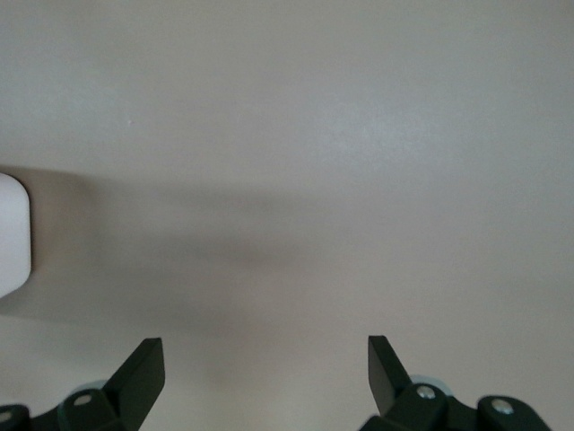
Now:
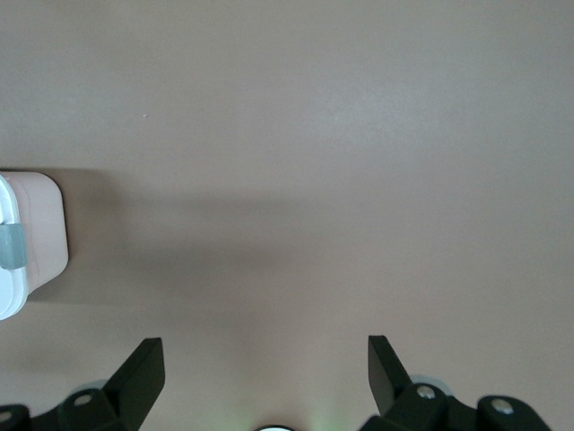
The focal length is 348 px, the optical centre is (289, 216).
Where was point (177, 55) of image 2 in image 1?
[170, 56]
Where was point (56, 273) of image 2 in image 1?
[15, 285]
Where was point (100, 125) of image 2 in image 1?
[78, 125]
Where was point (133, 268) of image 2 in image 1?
[103, 285]
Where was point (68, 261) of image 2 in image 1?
[31, 273]
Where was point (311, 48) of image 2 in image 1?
[319, 62]
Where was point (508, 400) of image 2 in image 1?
on the gripper
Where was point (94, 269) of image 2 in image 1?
[60, 283]
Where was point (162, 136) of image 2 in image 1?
[147, 143]
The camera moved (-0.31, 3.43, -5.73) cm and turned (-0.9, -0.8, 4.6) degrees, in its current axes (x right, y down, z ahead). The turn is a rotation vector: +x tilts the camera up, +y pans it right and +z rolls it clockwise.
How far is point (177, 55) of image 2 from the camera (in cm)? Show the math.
Match in image 1: (170, 56)
Lens distortion: small
Without the rotation = (170, 56) rotated by (0.9, 0.8, -4.6) degrees = (162, 60)
Parallax in x = 162 − 177 = -15 px
Pixels from centre = 162 − 289 = -127 px
Depth = (focal length × move right − pixels from centre × move ahead) ÷ parallax = (348 × (-0.31) − (-127) × (-5.73)) ÷ (-15) = (-107.88 − 727.71) ÷ (-15) = -835.59 ÷ (-15) = 55.7 cm
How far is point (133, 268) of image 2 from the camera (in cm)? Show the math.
Match in image 1: (103, 285)
Lens distortion: small
Without the rotation = (103, 285) rotated by (0.9, 0.8, -4.6) degrees = (116, 293)
Parallax in y = 293 − 268 = 25 px
Pixels from centre = 293 − 216 = 77 px
Depth = (focal length × move down − pixels from centre × move ahead) ÷ parallax = (348 × 3.43 − 77 × (-5.73)) ÷ 25 = (1193.64 − (-441.21)) ÷ 25 = 1634.85 ÷ 25 = 65.4 cm
